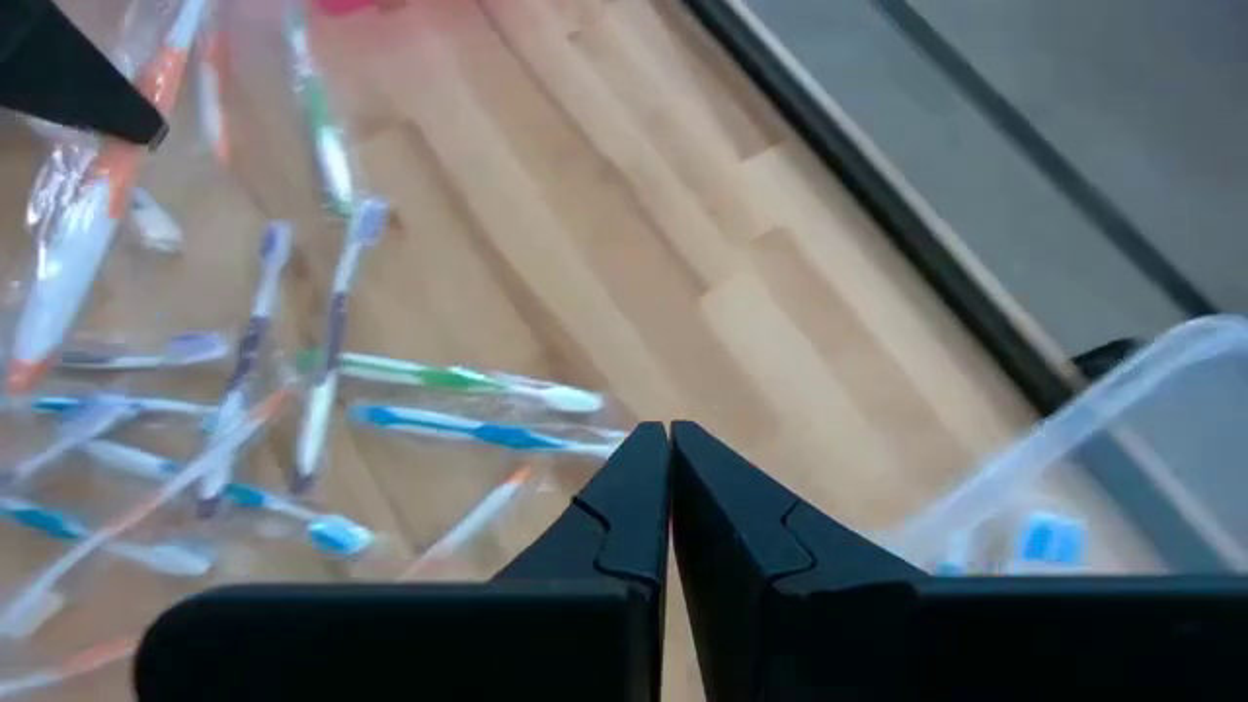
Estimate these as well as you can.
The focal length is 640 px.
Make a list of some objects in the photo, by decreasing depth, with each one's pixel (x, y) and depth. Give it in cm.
green toothbrush: [326, 137], 43.2 cm
green toothbrush: [353, 365], 37.8 cm
clear plastic container: [1159, 443], 37.1 cm
blue toothbrush: [422, 422], 36.8 cm
blue toothbrush: [43, 404], 35.7 cm
blue toothbrush: [958, 556], 35.6 cm
blue toothbrush: [1048, 541], 34.8 cm
blue toothbrush: [334, 535], 33.8 cm
blue toothbrush: [164, 558], 33.4 cm

